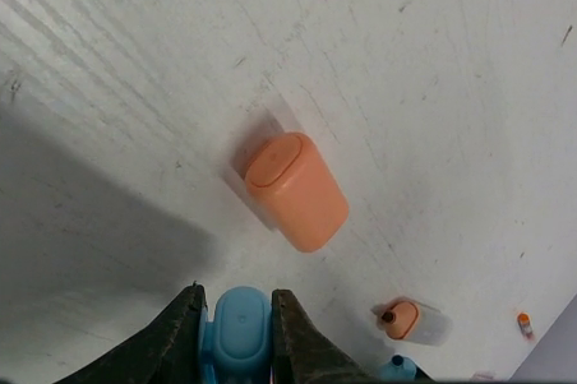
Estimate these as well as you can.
Aligning the TCP with the orange-capped highlighter requires a shift to the right.
Only counting the approach direction, the orange-capped highlighter is forward of the fingertip plane by 19 mm.
Distance from the claw tips to the blue cap at (x=234, y=341) is estimated at 34 mm.
